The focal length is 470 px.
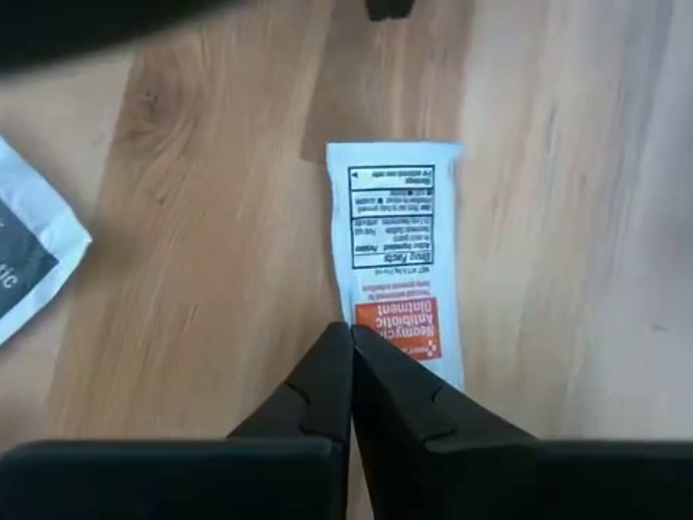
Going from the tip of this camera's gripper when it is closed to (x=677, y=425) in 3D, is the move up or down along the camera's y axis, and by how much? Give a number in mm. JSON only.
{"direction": "down", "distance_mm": 27}

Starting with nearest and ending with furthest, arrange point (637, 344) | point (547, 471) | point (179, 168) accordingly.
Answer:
point (547, 471)
point (179, 168)
point (637, 344)

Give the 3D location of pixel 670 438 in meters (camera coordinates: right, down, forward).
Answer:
(0.089, 0.049, 0.137)

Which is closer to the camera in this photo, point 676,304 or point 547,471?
point 547,471

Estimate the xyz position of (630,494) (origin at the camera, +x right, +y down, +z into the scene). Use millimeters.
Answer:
(22, 18, 38)

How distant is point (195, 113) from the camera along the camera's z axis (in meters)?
0.12

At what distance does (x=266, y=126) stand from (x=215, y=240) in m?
0.03

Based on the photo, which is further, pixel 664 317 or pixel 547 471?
pixel 664 317

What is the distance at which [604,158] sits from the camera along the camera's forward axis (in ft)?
0.44

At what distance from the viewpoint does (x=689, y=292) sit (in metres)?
0.14

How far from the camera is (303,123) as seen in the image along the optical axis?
120mm

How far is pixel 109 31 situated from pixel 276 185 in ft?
0.19

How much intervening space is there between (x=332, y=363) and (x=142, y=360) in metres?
0.06

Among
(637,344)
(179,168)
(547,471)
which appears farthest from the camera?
(637,344)

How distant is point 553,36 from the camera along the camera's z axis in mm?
133

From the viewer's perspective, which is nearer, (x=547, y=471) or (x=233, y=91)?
(x=547, y=471)

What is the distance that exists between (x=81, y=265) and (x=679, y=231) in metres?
0.16

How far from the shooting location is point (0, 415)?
0.11 meters

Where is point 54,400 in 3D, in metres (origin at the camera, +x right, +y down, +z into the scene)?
(-0.072, 0.035, 0.109)

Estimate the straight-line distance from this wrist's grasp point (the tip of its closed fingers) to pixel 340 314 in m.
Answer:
0.01

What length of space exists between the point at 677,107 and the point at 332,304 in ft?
0.37

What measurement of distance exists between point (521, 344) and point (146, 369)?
98 mm

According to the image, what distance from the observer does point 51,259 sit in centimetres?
10.8

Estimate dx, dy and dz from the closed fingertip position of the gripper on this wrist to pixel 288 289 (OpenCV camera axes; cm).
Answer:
(-1.6, -1.1, 1.0)

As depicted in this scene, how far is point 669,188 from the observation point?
138mm

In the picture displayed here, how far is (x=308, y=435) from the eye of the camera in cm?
5.8

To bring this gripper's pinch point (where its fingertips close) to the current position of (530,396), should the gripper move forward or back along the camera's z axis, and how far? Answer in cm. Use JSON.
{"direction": "forward", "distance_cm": 2.0}
